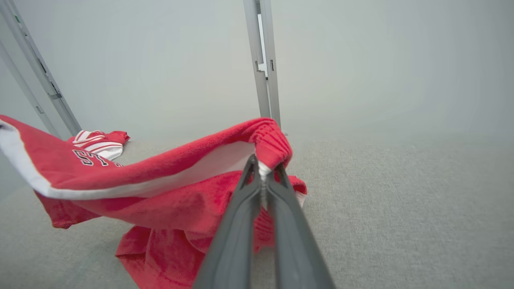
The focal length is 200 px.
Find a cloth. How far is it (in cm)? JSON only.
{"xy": [104, 143], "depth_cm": 46.9}
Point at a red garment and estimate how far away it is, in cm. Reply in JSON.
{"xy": [166, 193], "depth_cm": 13.5}
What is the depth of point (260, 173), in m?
0.09
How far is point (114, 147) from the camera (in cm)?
48.3
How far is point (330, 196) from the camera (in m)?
0.27
